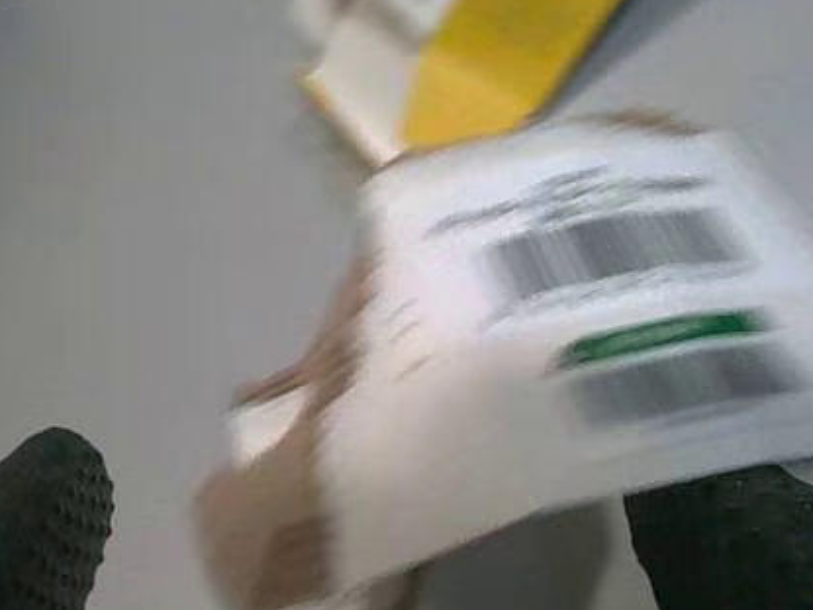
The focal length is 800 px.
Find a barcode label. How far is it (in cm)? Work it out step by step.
Position in the image: (535, 263)
Edges: (494, 270), (726, 228)
Apparent size = √((726 − 494)² + (270 − 228)²) = 236 px
Actual size ≈ 3.3 cm
Depth = focal length × actual size / apparent size = 800 × 3.3 / 236 = 11.2 cm
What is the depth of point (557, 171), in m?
0.12
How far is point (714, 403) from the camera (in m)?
0.09
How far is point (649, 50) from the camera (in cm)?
18.9
